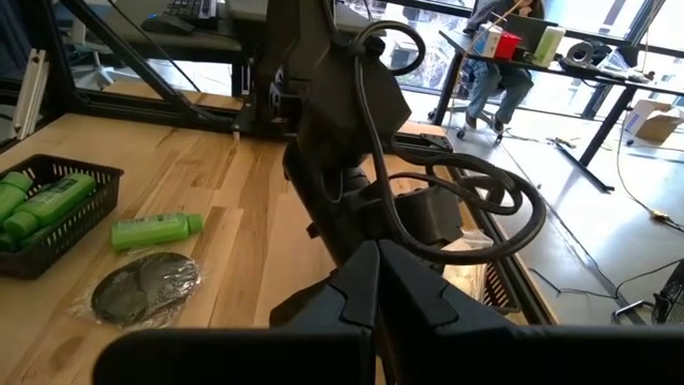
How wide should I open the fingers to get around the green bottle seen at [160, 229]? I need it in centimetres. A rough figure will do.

3 cm

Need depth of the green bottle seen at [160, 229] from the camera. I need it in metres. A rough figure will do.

0.41 m

